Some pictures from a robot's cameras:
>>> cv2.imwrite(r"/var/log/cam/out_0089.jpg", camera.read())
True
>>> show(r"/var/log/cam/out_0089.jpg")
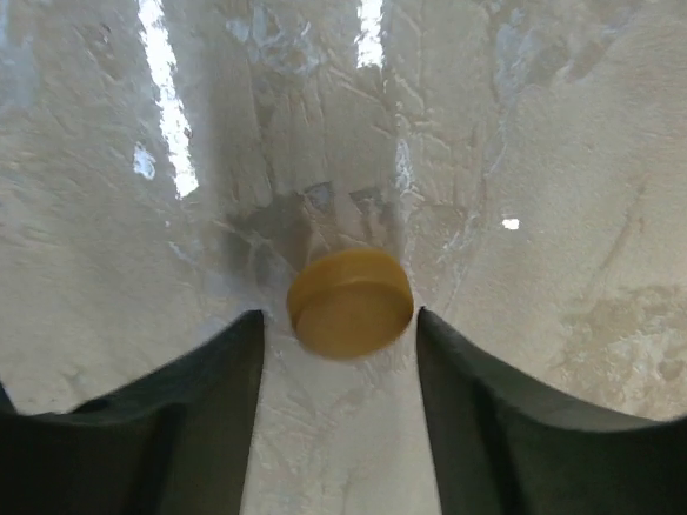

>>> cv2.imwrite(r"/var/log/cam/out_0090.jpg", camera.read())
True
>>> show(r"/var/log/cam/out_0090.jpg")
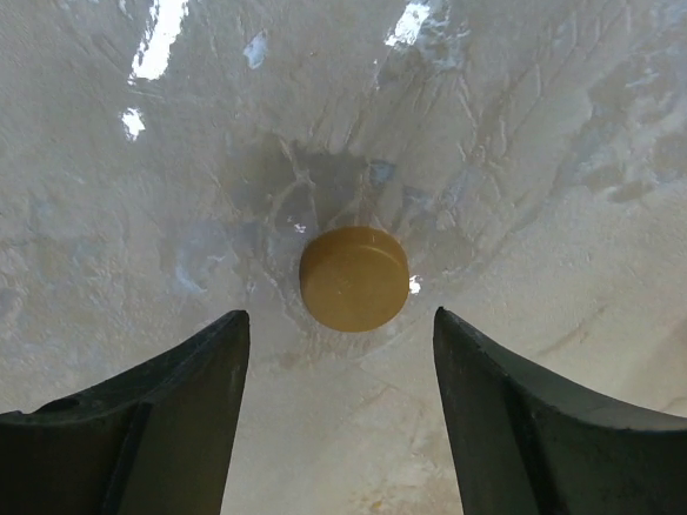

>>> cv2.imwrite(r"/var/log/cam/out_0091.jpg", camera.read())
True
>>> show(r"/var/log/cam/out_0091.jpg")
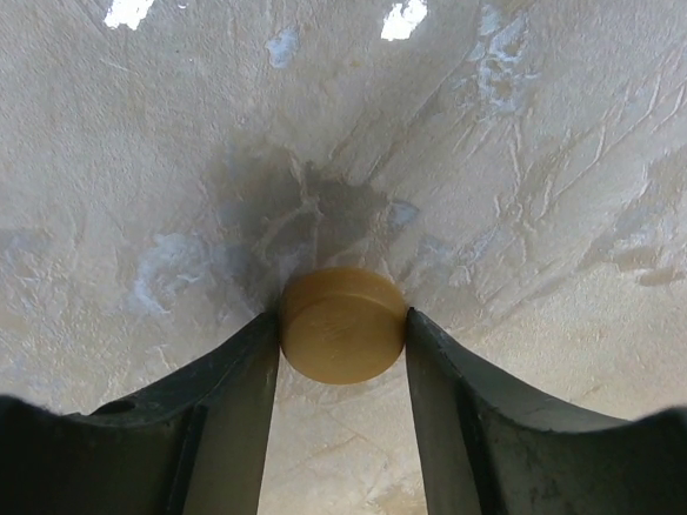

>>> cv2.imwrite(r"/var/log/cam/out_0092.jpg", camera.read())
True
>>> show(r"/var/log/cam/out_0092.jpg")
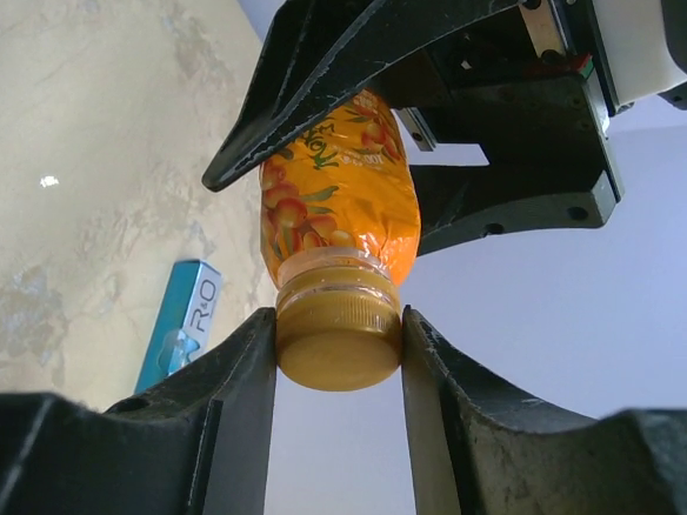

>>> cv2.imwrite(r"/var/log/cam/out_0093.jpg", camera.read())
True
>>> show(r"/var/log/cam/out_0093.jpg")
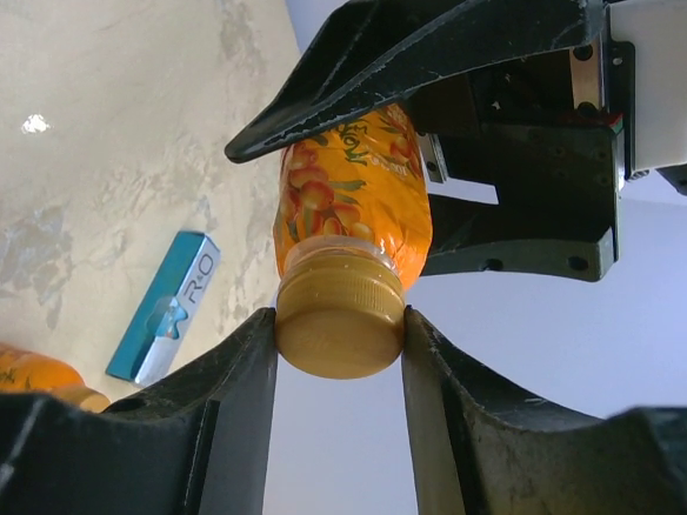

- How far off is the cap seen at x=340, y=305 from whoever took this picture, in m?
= 0.127
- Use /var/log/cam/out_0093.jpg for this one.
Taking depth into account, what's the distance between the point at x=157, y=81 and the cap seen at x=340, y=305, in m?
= 0.474
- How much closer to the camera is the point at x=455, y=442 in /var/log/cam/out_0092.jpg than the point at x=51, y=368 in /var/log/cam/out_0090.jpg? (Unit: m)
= 0.116
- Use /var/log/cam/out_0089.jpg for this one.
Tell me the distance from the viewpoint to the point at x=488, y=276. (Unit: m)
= 0.171
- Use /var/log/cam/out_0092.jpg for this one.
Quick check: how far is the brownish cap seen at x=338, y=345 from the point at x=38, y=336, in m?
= 0.394
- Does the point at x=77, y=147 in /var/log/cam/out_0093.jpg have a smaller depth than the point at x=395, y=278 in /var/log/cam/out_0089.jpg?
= no
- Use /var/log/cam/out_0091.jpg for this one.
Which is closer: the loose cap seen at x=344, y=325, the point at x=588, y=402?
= loose cap seen at x=344, y=325
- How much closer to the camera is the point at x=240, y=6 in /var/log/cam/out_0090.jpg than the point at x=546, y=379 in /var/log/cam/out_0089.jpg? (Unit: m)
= 0.070
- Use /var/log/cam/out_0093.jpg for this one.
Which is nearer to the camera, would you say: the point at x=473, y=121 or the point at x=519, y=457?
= point at x=519, y=457
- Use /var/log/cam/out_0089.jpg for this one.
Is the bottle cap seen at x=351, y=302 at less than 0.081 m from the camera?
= no
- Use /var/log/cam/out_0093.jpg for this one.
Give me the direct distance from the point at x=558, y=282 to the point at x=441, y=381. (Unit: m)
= 0.785
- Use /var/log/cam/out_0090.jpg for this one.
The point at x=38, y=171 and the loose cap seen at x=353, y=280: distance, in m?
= 0.110
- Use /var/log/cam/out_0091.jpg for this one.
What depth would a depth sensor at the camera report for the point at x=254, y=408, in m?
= 0.111
